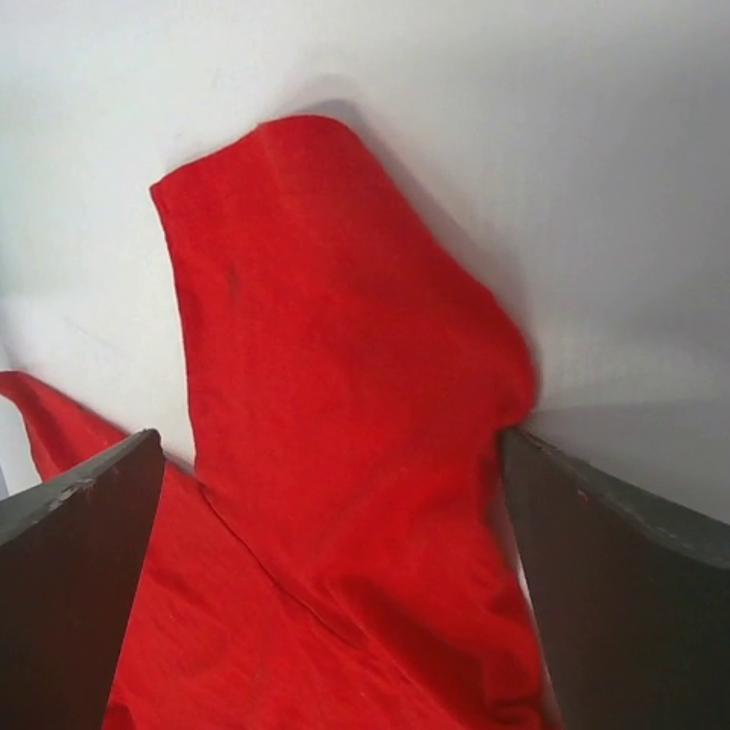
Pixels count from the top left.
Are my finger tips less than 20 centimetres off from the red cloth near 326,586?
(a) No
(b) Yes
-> b
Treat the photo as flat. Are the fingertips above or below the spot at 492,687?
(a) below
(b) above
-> b
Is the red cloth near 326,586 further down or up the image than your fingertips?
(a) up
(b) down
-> b
